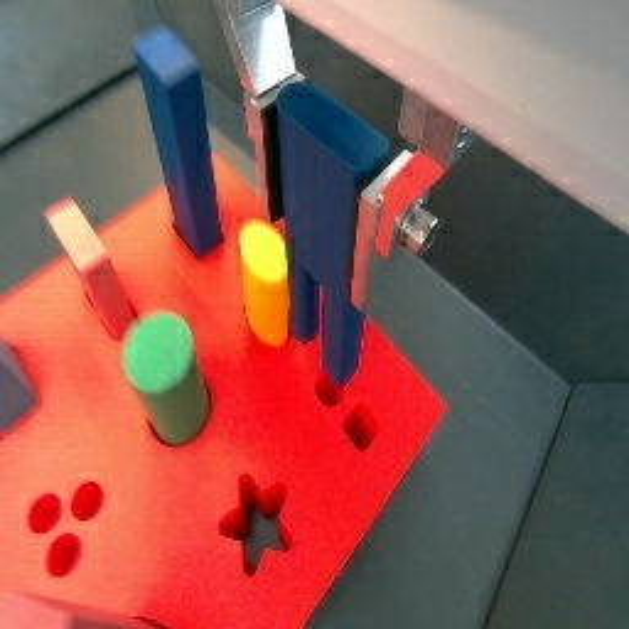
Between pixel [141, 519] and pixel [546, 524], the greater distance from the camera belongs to pixel [546, 524].
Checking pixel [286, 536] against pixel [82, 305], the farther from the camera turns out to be pixel [82, 305].
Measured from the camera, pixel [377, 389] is 23.5 cm away.
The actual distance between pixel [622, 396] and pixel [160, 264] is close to 32.9 cm.
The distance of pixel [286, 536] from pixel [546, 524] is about 16.8 cm.
